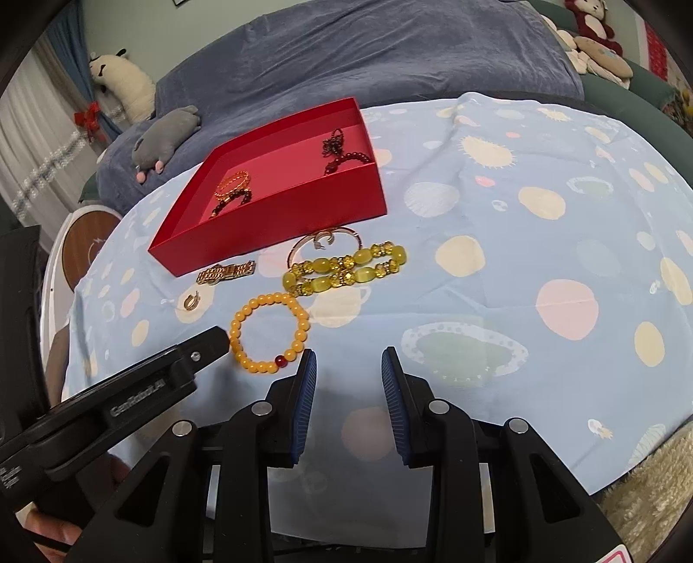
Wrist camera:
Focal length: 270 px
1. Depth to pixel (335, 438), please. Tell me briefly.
0.129 m, roughly.
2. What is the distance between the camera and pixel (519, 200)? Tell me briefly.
Approximately 0.187 m.
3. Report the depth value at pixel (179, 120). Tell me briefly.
Estimated at 0.927 m.
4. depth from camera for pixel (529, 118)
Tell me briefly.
Close to 0.271 m.
